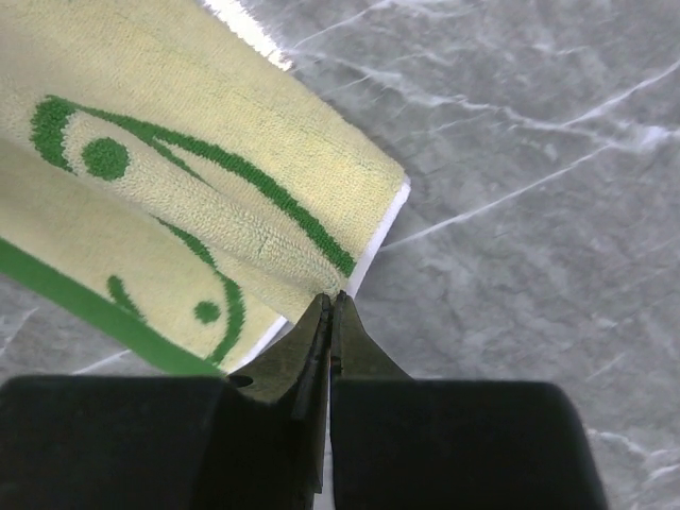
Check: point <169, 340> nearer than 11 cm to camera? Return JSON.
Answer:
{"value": false}
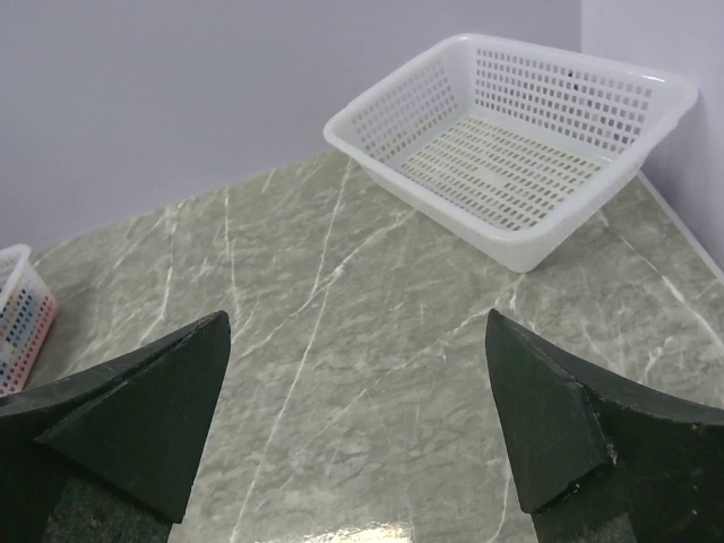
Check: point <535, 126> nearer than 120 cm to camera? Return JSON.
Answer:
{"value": true}
